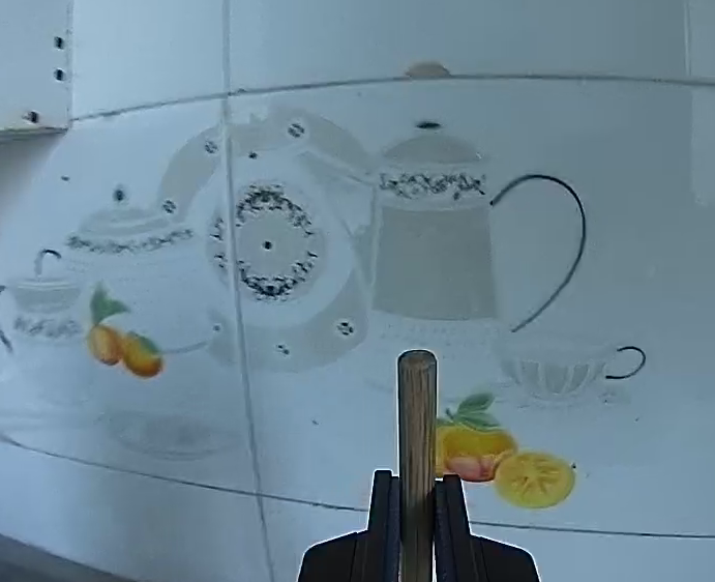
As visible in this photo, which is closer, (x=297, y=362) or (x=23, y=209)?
(x=297, y=362)

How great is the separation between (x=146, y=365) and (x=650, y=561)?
344mm

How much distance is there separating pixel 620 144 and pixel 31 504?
535 millimetres

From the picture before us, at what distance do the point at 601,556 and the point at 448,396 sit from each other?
5.41 inches

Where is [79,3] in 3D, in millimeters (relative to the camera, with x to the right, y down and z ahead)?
(-189, -194, 369)

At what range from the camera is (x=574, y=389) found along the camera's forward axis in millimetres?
321

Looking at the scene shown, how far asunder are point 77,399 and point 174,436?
9.0cm

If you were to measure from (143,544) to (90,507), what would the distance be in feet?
0.178

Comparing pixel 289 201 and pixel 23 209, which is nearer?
pixel 289 201

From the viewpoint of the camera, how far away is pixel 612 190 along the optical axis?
0.967 ft

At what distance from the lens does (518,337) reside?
0.326 m

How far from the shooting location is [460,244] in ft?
1.069

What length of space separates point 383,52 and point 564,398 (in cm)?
20.6

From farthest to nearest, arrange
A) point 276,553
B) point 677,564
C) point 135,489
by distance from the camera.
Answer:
point 135,489
point 276,553
point 677,564

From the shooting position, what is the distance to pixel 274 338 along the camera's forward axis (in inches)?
14.64

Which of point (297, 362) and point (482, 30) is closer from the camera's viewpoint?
point (482, 30)

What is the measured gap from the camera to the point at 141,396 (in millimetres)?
416

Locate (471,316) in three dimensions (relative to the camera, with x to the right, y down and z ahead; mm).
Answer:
(60, 13, 332)

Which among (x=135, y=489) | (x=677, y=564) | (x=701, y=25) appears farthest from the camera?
(x=135, y=489)

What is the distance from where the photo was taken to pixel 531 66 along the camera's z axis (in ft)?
0.967

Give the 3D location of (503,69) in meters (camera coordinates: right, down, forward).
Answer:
(0.071, -0.111, 0.300)

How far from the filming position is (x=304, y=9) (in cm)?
32.5

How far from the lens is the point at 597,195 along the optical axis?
29.8 cm
